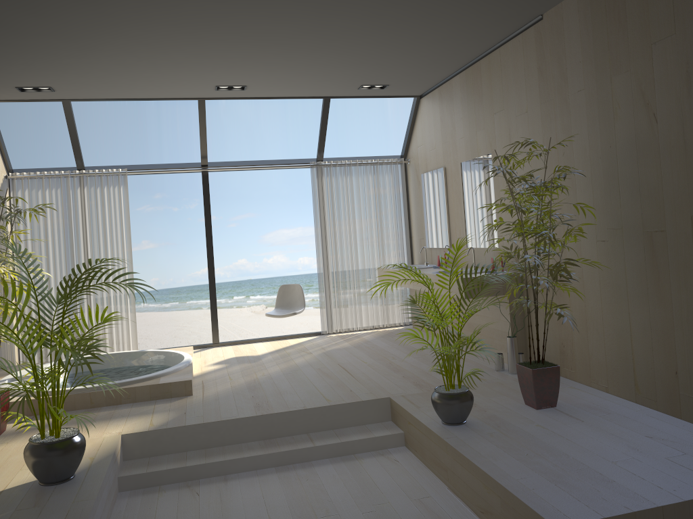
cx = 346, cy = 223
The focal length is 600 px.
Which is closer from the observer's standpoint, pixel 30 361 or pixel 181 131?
pixel 30 361

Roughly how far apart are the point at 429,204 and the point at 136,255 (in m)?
11.6

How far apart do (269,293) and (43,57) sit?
13.0 metres

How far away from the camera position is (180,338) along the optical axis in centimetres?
1665

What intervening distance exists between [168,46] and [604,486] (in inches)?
162

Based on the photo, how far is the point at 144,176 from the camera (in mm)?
16493

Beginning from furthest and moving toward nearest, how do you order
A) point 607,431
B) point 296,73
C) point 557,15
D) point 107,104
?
point 107,104
point 296,73
point 557,15
point 607,431

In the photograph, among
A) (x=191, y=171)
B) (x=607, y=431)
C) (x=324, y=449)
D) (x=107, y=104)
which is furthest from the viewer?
(x=107, y=104)

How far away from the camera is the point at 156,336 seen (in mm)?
16432

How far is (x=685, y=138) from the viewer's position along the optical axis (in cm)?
330

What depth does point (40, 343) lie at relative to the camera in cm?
309

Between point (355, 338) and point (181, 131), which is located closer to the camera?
point (355, 338)

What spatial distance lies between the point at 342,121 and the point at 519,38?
1287cm

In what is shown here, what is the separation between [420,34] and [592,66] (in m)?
1.39

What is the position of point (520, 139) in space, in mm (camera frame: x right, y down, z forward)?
(1433, -695, 4945)

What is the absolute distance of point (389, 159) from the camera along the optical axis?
754 centimetres

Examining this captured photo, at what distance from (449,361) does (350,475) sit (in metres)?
0.96

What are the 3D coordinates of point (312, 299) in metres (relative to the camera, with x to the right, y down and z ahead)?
(-0.99, 2.21, 17.41)

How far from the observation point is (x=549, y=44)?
4467mm

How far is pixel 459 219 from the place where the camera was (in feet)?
20.3

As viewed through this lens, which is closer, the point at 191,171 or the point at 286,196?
the point at 191,171

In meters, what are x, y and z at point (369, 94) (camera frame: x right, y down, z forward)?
(0.26, -1.45, 6.76)

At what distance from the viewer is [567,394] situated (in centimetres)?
410
